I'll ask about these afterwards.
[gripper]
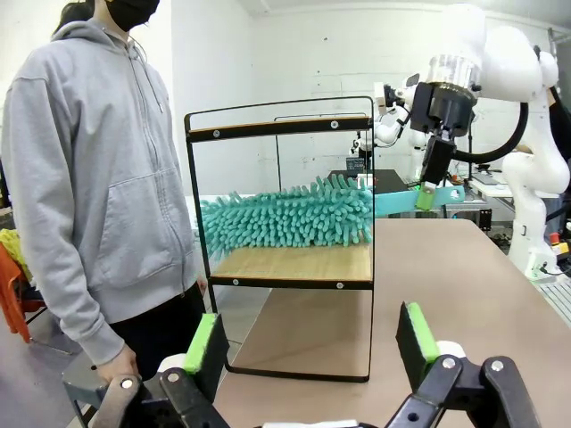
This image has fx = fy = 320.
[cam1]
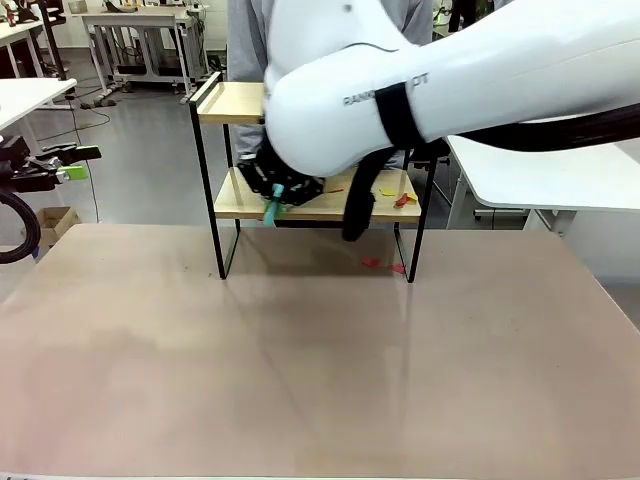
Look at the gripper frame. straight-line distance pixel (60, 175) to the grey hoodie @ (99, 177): 3.3 inches.
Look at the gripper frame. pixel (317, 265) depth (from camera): 15.7 inches.
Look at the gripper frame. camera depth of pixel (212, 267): 16.4 inches.
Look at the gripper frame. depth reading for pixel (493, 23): 105.7 inches.
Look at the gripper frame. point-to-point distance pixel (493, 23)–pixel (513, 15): 13.9 inches.
